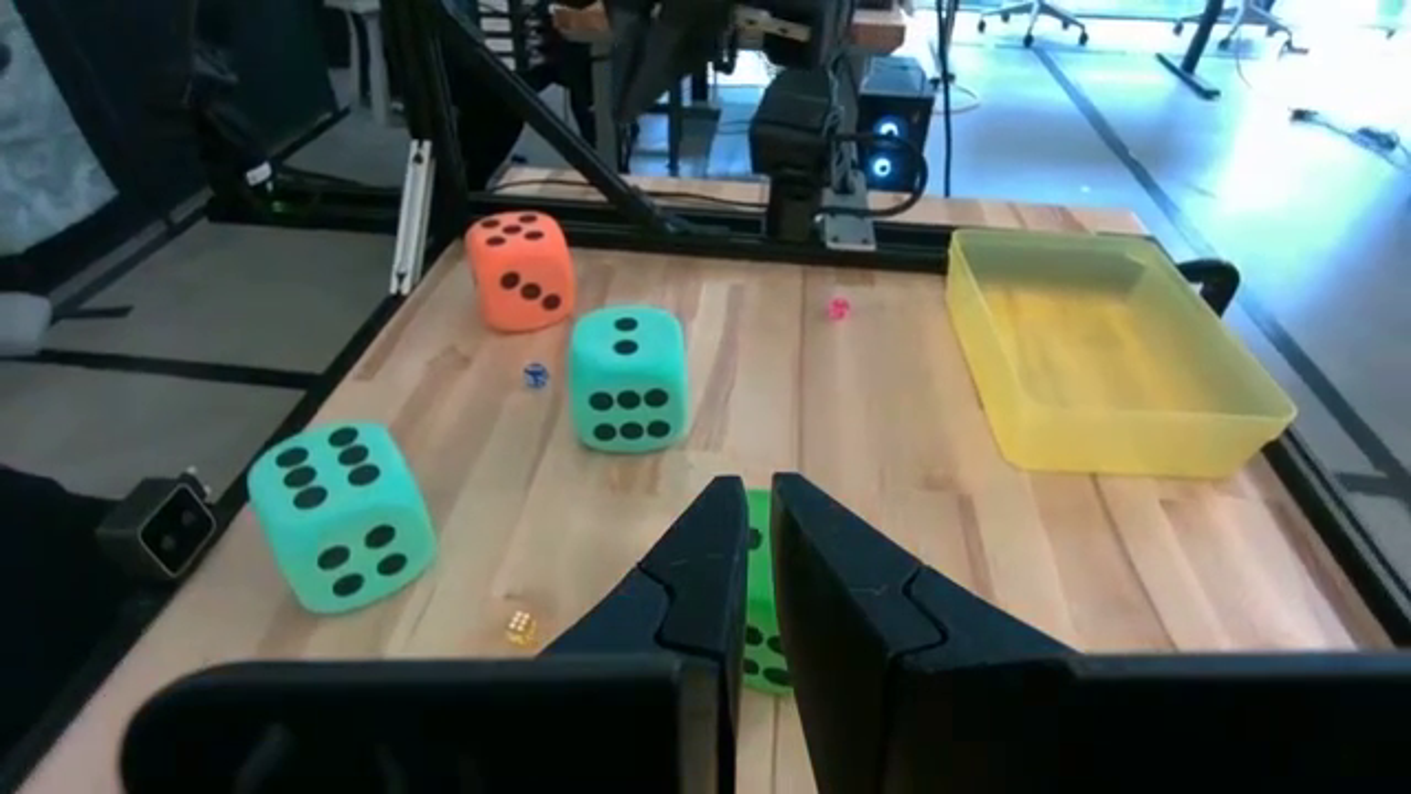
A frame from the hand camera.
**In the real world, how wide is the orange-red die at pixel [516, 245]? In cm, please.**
8.0

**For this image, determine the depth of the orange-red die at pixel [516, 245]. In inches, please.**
23.6

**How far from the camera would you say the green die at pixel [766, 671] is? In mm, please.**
372

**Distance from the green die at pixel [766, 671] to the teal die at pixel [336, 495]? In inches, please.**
9.8

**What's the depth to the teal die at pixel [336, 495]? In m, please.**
0.387

